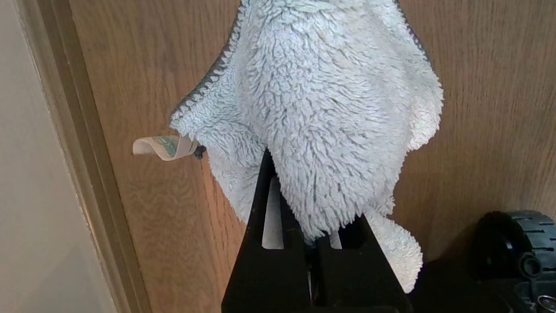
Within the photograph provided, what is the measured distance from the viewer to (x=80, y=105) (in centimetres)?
43.0

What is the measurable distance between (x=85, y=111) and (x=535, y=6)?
59.0 centimetres

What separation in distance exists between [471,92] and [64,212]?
1.834ft

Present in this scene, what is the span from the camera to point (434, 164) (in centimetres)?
48.3

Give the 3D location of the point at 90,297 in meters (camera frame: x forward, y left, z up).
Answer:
(0.469, 0.274, -0.207)

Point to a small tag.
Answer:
(160, 146)

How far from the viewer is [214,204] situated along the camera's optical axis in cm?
51.1

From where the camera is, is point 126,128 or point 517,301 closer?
point 517,301

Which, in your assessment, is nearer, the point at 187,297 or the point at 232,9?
the point at 232,9

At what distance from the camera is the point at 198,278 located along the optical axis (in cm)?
57.6

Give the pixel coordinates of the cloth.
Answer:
(321, 103)

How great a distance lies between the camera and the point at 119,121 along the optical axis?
1.512ft

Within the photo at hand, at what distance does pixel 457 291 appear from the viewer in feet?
1.207

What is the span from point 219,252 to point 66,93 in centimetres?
32.4

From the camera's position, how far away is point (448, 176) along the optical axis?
0.489m

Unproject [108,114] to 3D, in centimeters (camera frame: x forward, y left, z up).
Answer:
(45.8, 23.8, 5.8)

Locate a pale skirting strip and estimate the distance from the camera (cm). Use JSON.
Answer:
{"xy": [80, 154], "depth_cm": 43.6}

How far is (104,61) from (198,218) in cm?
26.3

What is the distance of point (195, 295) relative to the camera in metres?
0.594
